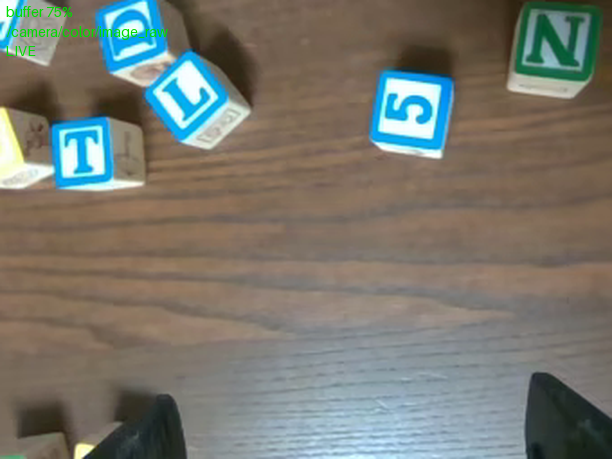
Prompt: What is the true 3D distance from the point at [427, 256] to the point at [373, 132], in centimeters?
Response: approx 6.4 cm

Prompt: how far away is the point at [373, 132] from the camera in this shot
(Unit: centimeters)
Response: 23.9 cm.

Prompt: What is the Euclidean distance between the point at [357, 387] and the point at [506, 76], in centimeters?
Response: It's about 15.8 cm.

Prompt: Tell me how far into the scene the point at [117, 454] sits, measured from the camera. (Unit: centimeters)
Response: 7.5 cm from the camera.

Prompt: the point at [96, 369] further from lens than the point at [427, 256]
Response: Yes.

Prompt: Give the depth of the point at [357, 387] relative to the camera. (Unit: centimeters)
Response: That's 27.4 cm.

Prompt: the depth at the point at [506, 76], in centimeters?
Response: It's roughly 25.4 cm from the lens.

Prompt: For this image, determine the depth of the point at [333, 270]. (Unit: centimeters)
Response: It's about 27.5 cm away.

